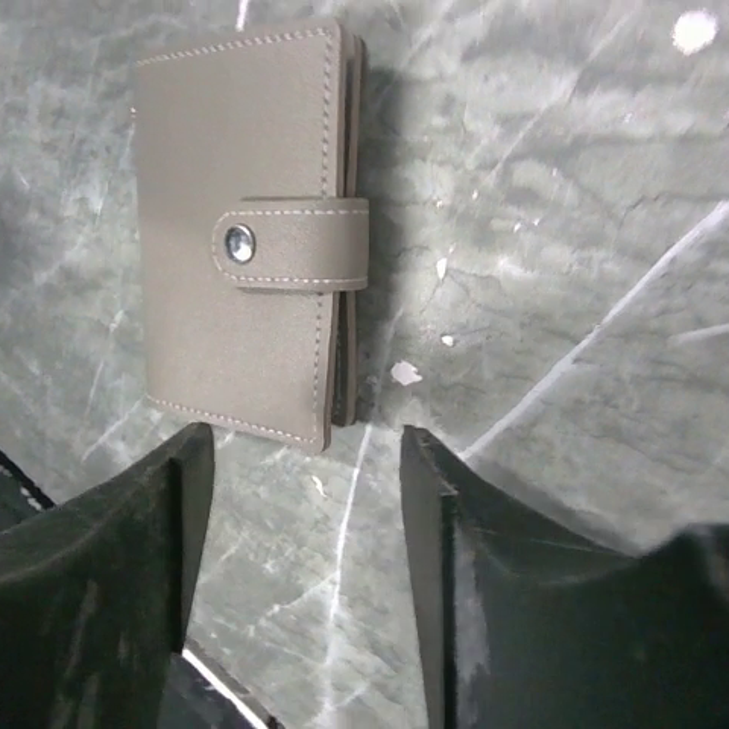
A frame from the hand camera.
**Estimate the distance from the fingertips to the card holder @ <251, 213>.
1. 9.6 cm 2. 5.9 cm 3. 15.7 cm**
2. 5.9 cm

